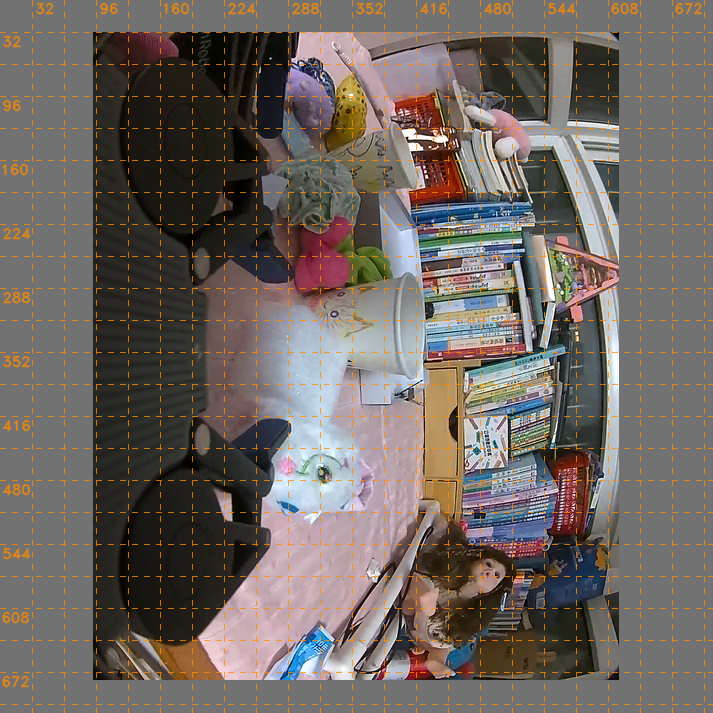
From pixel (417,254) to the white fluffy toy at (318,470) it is 47.2cm.
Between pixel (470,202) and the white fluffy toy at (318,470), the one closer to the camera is the white fluffy toy at (318,470).
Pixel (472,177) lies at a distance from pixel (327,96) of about 48.6cm.
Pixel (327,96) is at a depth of 20.7cm.
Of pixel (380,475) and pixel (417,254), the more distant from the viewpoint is pixel (417,254).
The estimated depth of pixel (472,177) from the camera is 56.9cm.
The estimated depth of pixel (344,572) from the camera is 26.9cm.
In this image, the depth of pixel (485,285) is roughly 63.1cm.
